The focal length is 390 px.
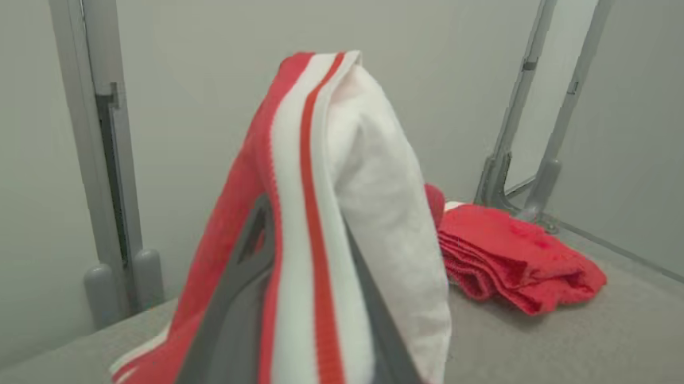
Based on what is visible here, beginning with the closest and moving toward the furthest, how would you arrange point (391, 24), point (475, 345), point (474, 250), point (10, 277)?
1. point (475, 345)
2. point (474, 250)
3. point (10, 277)
4. point (391, 24)

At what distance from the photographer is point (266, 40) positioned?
0.56 metres

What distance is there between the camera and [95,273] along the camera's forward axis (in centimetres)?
51.8

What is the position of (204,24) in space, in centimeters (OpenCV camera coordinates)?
(-18.0, -22.0, 48.6)

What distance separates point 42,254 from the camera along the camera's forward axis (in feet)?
1.52

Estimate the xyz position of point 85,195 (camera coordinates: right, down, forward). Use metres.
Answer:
(-0.333, 0.006, 0.476)

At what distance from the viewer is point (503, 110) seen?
114.2cm

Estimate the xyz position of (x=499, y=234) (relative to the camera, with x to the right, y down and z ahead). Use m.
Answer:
(0.166, 0.044, 0.429)

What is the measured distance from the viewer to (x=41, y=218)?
446mm

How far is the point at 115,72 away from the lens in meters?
0.44

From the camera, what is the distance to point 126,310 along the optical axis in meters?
0.58

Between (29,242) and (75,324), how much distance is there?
6.20 inches

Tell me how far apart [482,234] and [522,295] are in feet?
0.24

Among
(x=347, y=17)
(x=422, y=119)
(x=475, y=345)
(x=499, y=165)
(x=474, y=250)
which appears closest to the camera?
(x=475, y=345)

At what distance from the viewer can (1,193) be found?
40.5 cm

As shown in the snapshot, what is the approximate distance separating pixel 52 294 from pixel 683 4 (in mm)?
1181

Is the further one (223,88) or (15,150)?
(223,88)

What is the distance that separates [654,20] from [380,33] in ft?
1.82

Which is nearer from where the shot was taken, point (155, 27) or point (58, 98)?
point (58, 98)

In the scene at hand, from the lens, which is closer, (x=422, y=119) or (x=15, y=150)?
(x=15, y=150)

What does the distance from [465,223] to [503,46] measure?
29.10 inches

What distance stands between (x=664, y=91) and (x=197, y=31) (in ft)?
2.93

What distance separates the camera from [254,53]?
21.82 inches
